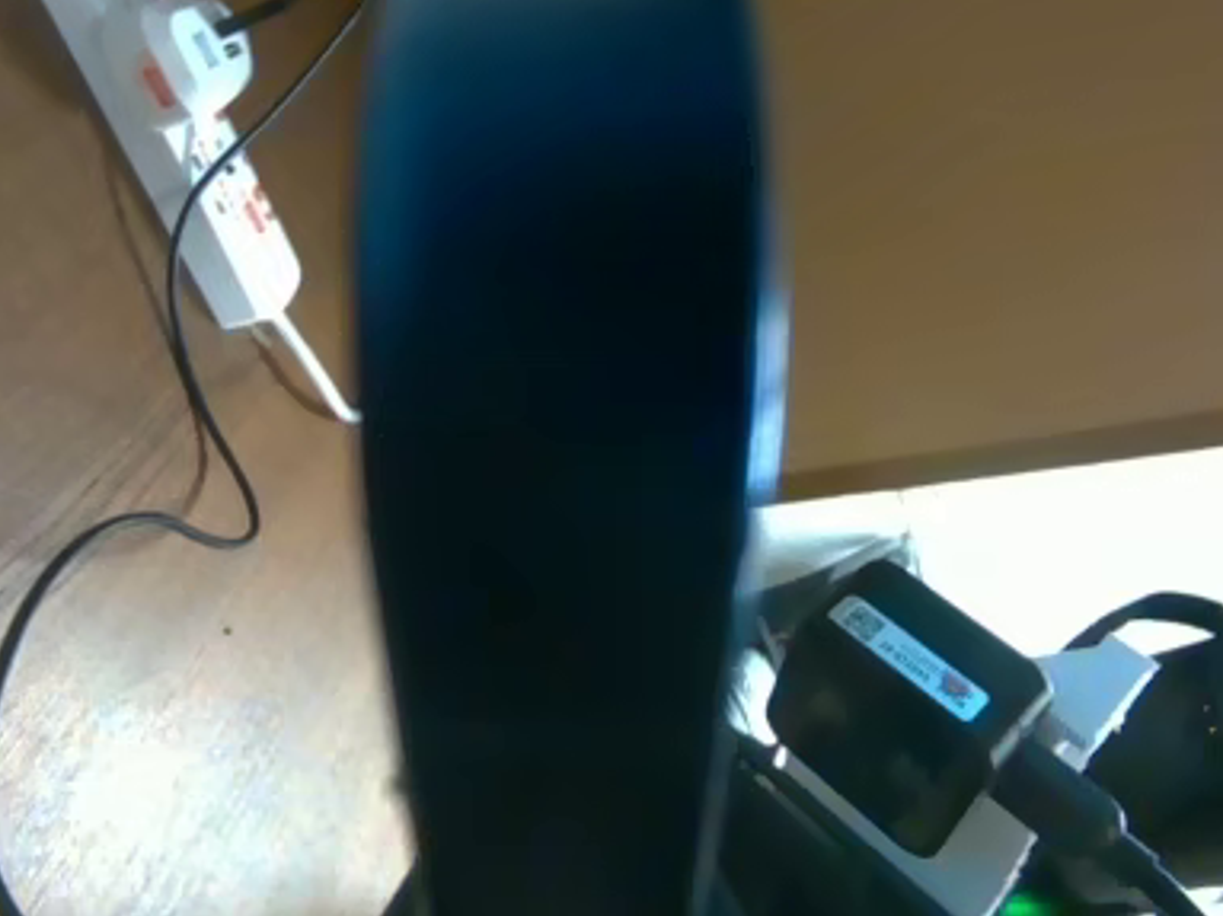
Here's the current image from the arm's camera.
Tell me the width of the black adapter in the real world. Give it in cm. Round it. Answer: 4 centimetres.
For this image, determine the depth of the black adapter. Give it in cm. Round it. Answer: 19 centimetres.
